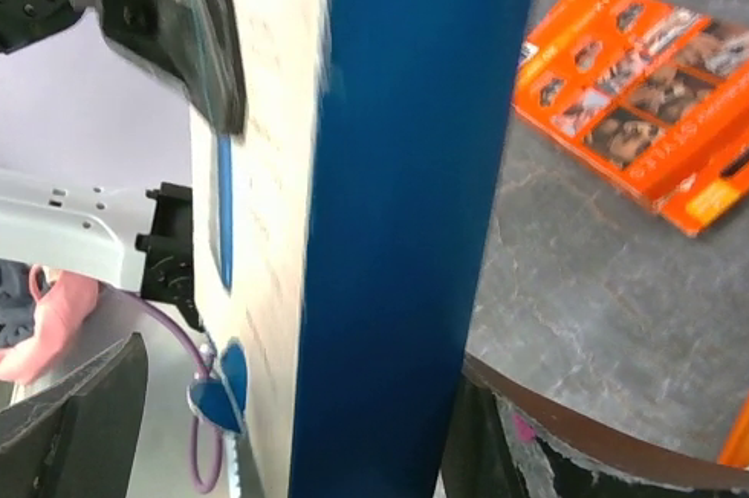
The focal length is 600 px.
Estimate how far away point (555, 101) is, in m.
0.387
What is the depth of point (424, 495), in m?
0.118
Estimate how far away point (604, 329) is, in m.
0.320
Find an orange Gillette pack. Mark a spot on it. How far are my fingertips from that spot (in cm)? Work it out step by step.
Where the fingertips would meet: at (284, 353), depth ~ 14.9 cm
Orange Gillette pack: at (664, 93), depth ~ 33.1 cm
Ahead = object depth - fingertip depth = 33.1 - 14.9 = 18.2 cm
Right of the fingertips ~ 21.0 cm
Down from the fingertips ~ -11.9 cm
Straight-line distance = sqrt(ahead**2 + right**2 + down**2) = sqrt(18.2**2 + 21.0**2 + (-11.9)**2) = 30.2 cm
